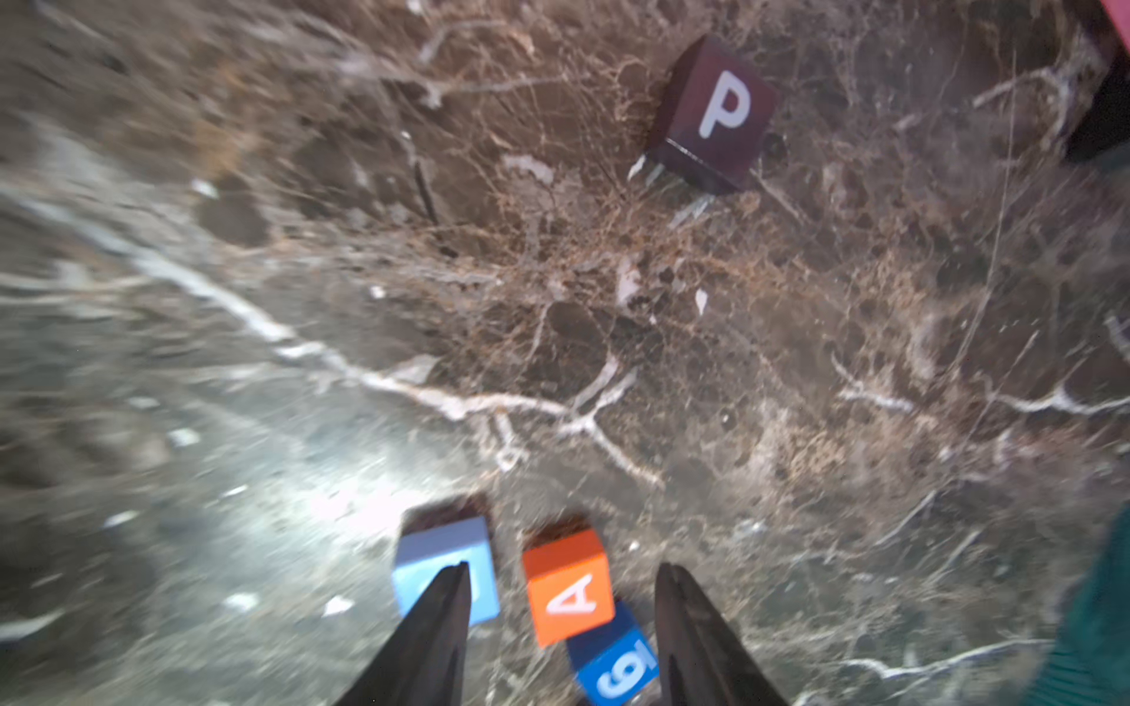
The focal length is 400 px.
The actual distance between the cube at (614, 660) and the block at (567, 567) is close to five centimetres.
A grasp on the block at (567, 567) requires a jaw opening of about three centimetres.
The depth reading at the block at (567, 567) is fourteen centimetres.
